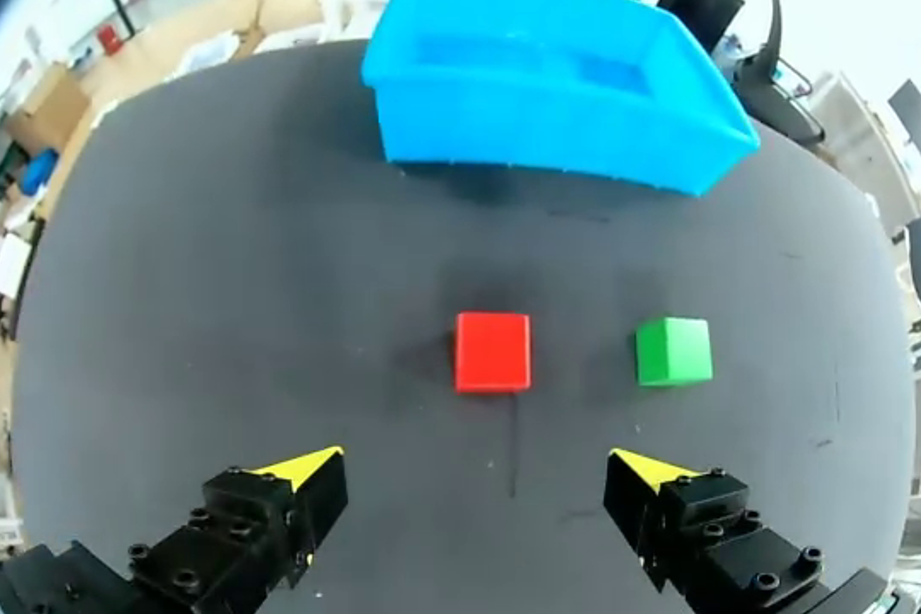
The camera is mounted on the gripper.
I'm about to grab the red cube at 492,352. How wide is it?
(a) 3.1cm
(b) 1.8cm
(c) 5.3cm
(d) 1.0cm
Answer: (a) 3.1cm
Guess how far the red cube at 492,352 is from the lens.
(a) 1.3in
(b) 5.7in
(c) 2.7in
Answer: (b) 5.7in
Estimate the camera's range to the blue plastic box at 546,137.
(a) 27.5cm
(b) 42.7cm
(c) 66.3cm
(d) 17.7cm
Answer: (d) 17.7cm
